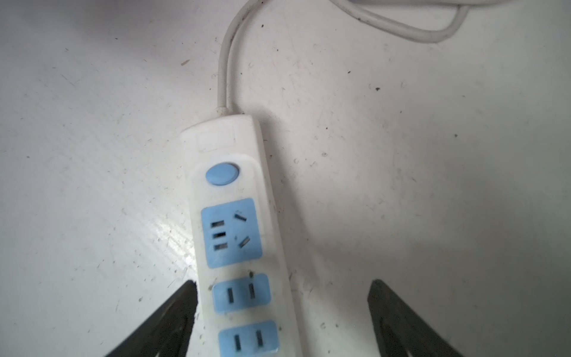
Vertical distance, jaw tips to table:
5.0 cm
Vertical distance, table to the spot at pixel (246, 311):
2.5 cm
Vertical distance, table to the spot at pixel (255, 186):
2.8 cm
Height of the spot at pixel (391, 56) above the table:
0.0 cm
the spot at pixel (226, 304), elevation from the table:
2.5 cm
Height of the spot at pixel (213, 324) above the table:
2.5 cm
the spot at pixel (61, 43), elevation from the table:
0.0 cm
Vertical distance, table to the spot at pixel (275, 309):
2.5 cm
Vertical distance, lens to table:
15.0 cm
